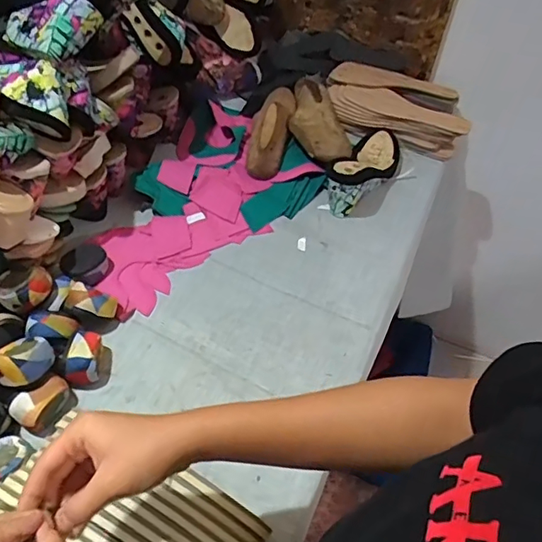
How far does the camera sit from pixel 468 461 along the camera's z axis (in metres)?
0.226

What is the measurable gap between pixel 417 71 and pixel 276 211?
42.8cm

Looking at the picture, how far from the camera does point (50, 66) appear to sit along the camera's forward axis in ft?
1.997

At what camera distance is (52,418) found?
0.599 meters

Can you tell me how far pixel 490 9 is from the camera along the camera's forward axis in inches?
31.46

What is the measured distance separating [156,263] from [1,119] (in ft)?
0.860

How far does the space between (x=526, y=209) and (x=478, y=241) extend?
13.2 centimetres

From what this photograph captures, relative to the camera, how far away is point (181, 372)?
25.32 inches

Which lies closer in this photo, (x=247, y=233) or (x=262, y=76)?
(x=247, y=233)

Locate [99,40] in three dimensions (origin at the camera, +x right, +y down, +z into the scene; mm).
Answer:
(-244, -327, 738)

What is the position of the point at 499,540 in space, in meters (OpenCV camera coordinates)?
(0.085, 0.100, 0.193)

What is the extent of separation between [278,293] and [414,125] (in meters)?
0.406

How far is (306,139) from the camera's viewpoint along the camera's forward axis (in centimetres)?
85.9

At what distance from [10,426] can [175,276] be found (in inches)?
10.94

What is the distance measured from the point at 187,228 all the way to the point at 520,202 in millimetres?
704

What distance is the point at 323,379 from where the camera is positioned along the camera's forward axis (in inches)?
25.17

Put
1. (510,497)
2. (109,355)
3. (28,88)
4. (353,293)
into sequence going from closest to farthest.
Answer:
(510,497) → (28,88) → (109,355) → (353,293)

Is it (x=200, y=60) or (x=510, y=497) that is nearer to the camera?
(x=510, y=497)

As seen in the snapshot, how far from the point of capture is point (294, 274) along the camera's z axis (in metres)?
0.753

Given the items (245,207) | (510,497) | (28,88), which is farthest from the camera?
(245,207)

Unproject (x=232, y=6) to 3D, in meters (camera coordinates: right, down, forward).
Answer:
(-0.069, -0.472, 0.926)

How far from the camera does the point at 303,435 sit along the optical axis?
0.375m

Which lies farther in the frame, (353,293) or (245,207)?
(245,207)
